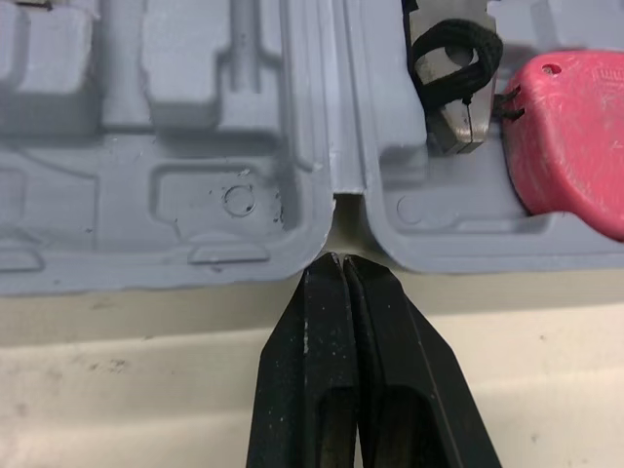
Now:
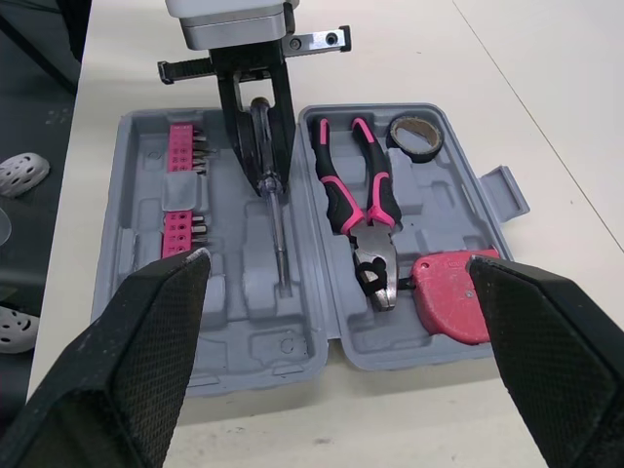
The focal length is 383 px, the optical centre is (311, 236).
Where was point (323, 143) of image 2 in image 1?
out of view
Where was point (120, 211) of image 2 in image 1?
out of view
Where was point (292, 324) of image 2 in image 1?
[253, 155]
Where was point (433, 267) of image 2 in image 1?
[569, 74]
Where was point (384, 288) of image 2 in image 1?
[466, 100]
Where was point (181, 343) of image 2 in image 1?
on the gripper
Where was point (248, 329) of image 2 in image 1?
[152, 154]
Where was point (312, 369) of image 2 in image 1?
[290, 255]
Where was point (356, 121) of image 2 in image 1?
out of view
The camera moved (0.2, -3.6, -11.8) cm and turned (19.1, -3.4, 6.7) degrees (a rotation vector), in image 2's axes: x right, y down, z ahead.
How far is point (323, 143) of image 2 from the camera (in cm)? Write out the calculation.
Match in image 1: out of view, so can't triangulate
Estimated depth ≈ 27.3 cm
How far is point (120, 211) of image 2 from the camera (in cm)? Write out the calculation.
Match in image 1: out of view, so can't triangulate
Estimated depth ≈ 22.9 cm
